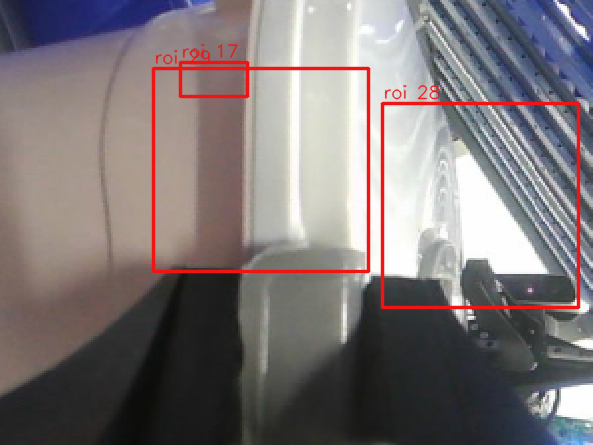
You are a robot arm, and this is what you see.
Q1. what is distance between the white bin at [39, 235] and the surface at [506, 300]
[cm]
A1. Somewhere around 36.6 cm.

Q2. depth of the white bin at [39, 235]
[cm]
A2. Estimated at 14.1 cm.

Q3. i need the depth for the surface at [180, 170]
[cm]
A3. Its depth is about 13.1 cm.

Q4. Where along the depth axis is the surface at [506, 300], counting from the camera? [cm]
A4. Roughly 44.6 cm.

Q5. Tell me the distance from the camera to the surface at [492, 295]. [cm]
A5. I'd estimate 43.7 cm.

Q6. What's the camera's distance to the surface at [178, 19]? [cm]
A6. About 15.8 cm from the camera.

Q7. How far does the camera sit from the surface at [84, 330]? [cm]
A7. About 13.7 cm from the camera.

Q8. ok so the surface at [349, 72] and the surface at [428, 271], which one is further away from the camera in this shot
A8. Farther: the surface at [428, 271]

